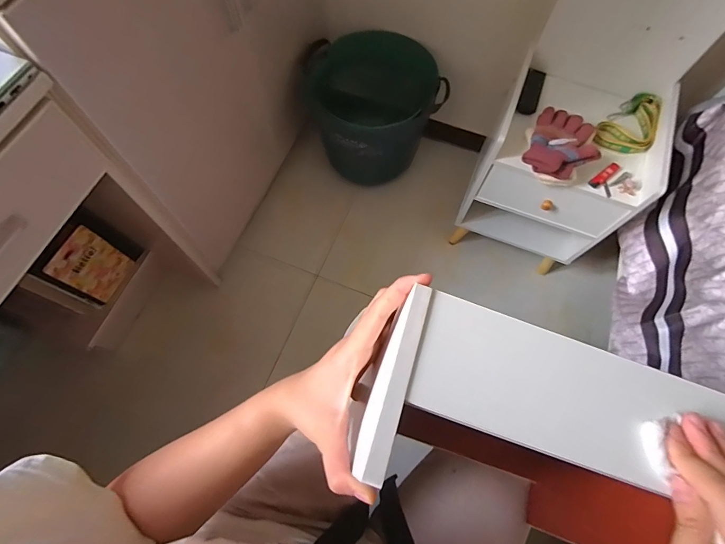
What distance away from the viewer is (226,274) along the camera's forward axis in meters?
1.102

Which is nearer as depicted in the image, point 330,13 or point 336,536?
point 336,536

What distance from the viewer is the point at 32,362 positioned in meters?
0.974

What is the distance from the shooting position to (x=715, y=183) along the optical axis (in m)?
0.703

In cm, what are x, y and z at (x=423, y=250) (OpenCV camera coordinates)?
(18.9, -6.7, 119.2)

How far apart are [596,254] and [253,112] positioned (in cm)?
98.6

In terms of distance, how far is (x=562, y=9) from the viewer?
0.760m

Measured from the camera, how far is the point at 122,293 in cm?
98.3

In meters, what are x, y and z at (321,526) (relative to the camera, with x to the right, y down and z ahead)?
(-0.045, 0.280, 0.420)

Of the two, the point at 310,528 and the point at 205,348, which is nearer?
the point at 310,528

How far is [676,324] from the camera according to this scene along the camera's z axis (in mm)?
678

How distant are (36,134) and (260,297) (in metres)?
0.704

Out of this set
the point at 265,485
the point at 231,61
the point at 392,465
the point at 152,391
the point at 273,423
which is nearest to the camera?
the point at 273,423

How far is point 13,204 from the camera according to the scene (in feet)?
1.579

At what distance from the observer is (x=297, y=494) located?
0.447m

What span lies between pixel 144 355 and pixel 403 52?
1091 millimetres

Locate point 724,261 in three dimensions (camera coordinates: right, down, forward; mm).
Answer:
(601, -17, 634)

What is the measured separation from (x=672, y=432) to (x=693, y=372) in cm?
50.8

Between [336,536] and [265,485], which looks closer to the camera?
[336,536]

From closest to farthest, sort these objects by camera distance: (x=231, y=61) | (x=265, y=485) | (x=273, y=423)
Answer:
1. (x=273, y=423)
2. (x=265, y=485)
3. (x=231, y=61)

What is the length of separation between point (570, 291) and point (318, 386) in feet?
3.444

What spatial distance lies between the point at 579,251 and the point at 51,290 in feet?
4.132

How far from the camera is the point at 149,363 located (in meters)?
1.110
